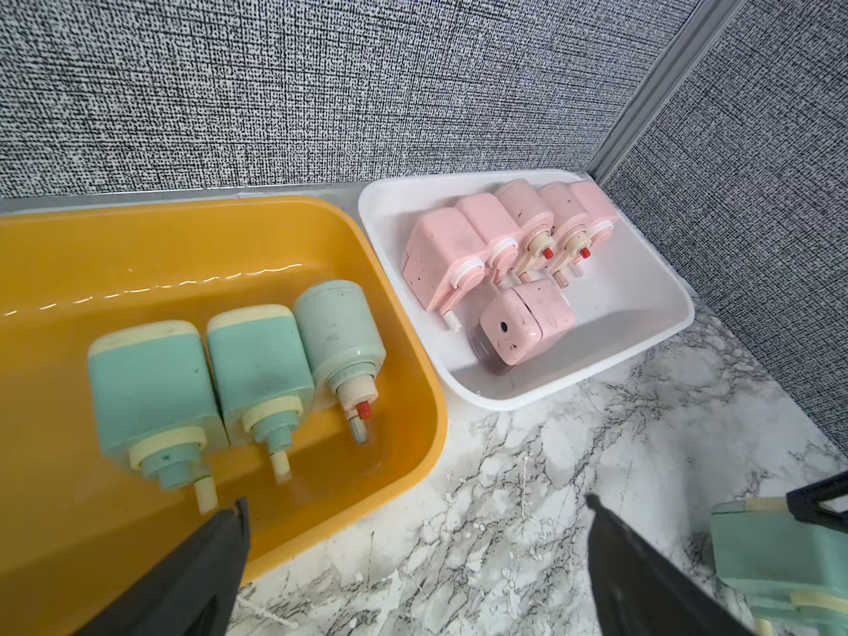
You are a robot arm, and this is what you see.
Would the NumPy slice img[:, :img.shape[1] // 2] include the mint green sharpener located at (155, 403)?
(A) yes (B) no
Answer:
A
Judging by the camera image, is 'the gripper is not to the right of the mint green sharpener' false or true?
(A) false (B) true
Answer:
A
